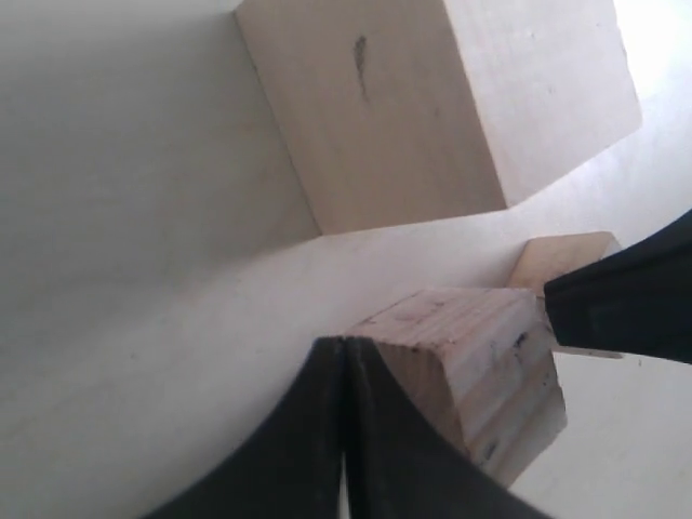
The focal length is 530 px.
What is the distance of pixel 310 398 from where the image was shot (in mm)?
88

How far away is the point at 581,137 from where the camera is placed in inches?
5.69

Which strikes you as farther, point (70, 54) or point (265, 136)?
point (265, 136)

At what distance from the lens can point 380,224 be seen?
16.0 centimetres

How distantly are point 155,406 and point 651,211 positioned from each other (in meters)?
0.32

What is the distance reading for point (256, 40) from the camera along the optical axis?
0.559ft

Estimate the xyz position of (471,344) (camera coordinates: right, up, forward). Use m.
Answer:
(0.037, -0.031, 0.154)

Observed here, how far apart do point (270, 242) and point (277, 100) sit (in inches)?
1.84

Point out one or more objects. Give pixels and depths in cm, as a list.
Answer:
- medium cube (476, 367): 15.4 cm
- large cube (433, 97): 12.8 cm
- small cube (557, 260): 23.7 cm

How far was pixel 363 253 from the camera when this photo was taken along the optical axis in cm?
19.7

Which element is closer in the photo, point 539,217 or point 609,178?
point 539,217

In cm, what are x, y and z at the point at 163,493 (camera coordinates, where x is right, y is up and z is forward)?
(-4.9, -7.0, 14.6)

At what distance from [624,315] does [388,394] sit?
0.10 metres

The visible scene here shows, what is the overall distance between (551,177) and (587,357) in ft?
0.60

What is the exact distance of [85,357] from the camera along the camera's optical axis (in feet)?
0.45

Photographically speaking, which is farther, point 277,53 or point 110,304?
point 277,53

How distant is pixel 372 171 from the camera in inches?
6.03

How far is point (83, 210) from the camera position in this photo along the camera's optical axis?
0.14 m
